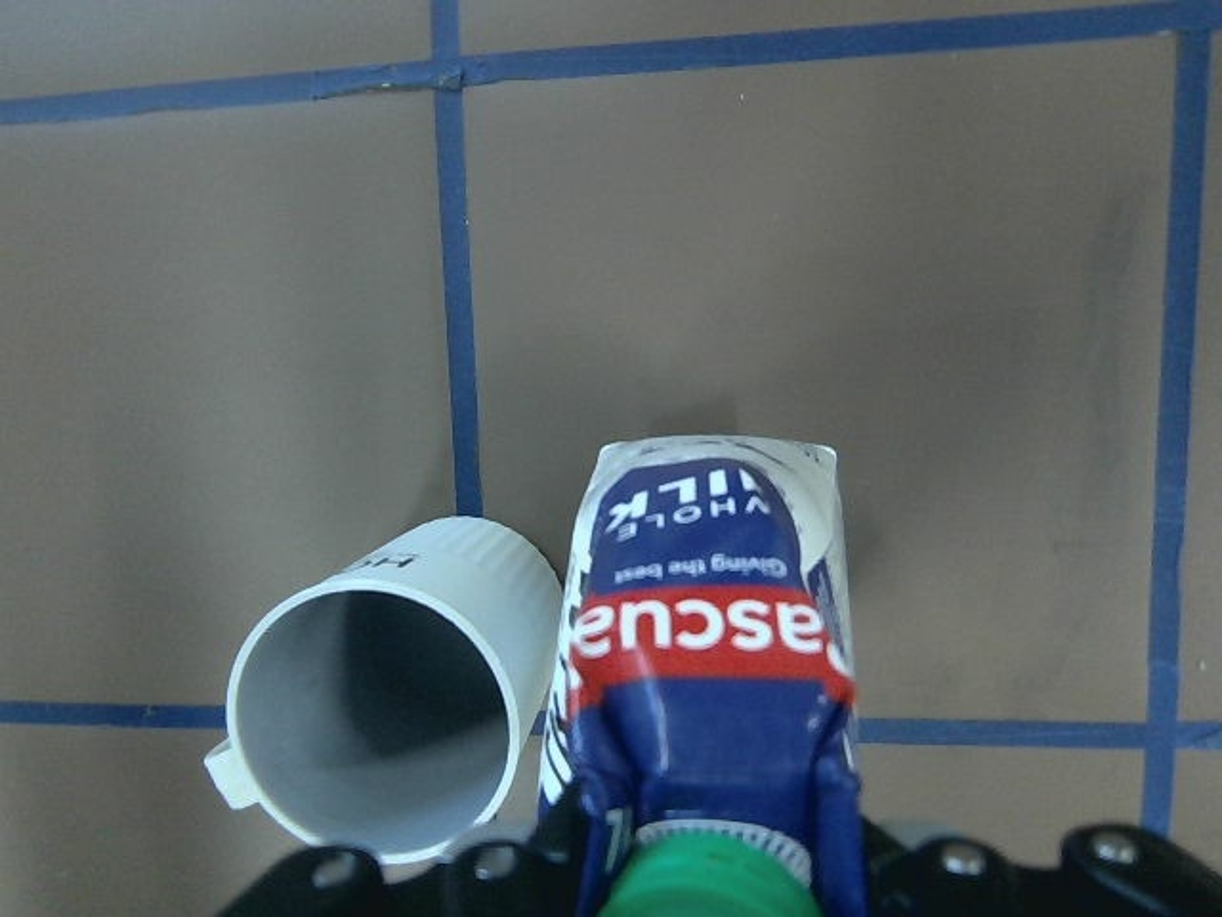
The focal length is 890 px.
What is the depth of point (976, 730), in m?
0.322
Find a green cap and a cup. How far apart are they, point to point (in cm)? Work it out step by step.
Green cap: pixel (690, 874), depth ≈ 11.5 cm
Cup: pixel (384, 698), depth ≈ 33.0 cm
Offset in the image plane ≈ 10.2 cm
Depth offset = 33.0 - 11.5 = 21.5 cm
Distance = sqrt(offset in the image plane^2 + depth offset^2) = sqrt(10.2^2 + 21.5^2) = 23.8 cm
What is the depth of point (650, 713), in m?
0.132
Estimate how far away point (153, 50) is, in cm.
32.8
